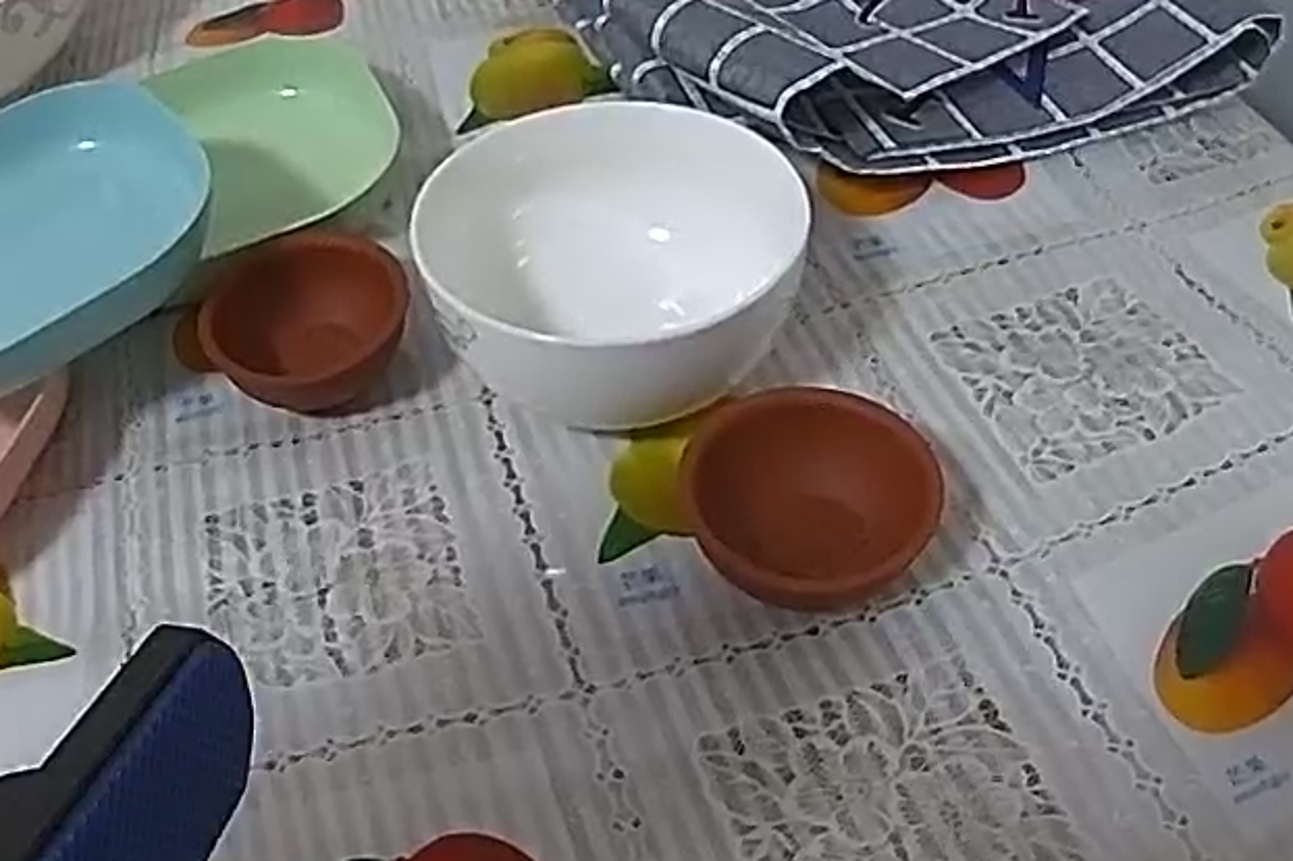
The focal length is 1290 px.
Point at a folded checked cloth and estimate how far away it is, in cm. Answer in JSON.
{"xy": [919, 25], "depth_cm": 53.6}
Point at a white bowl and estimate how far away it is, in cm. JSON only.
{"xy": [612, 269], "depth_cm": 43.6}
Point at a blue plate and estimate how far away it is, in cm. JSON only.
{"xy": [25, 244], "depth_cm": 40.6}
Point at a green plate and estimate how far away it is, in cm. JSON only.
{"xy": [285, 129], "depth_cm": 50.8}
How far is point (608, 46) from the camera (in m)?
0.553
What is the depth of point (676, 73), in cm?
50.8
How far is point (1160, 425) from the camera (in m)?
0.392
